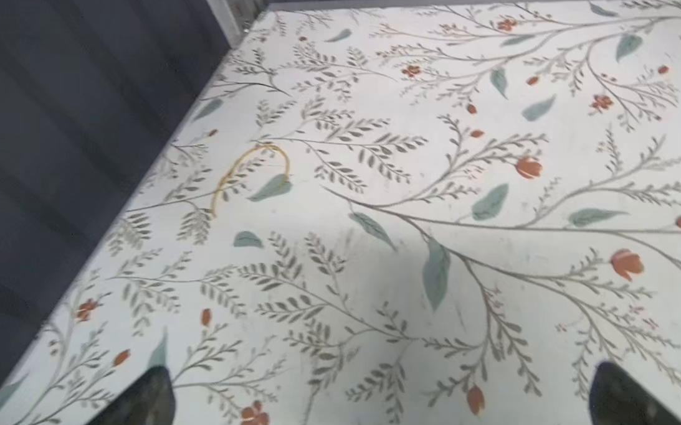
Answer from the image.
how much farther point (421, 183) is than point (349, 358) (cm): 4.3
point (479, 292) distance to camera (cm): 22.5
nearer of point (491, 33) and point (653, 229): point (653, 229)
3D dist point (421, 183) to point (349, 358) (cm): 10.8
